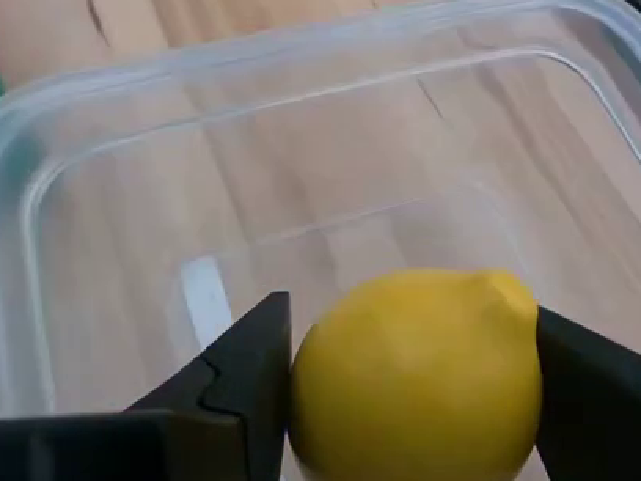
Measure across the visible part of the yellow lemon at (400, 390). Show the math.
True size ≈ 4.2 cm
Edges: (293, 390), (539, 390)
Size in pixels = 539 − 293 = 246 px
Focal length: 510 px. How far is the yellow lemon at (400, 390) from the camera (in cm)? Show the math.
Distance = focal length × true size / size in pixels = 510 × 4.2 / 246 = 8.7 cm
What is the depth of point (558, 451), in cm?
8.8
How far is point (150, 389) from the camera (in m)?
0.155
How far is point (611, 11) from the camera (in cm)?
13.7
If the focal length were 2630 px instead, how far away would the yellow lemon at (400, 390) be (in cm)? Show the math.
Distance = focal length × true size / size in pixels = 2630 × 4.2 / 246 = 44.9 cm
